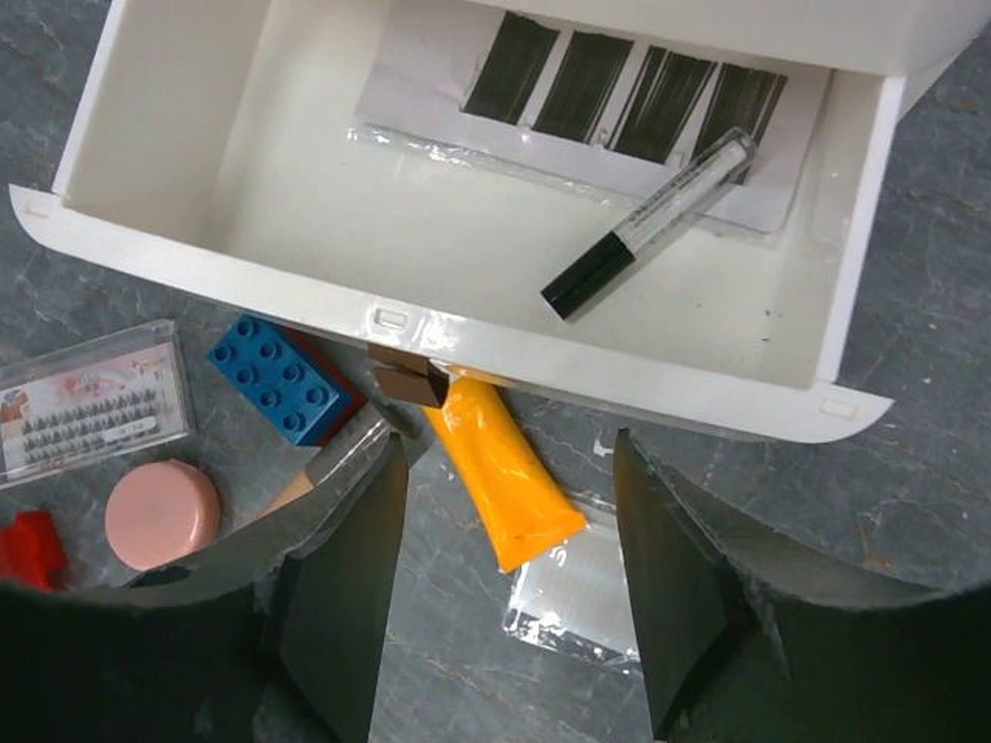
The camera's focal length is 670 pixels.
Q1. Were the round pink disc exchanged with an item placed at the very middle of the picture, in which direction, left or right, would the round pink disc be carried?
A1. Right

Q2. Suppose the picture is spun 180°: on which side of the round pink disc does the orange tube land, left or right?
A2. Left

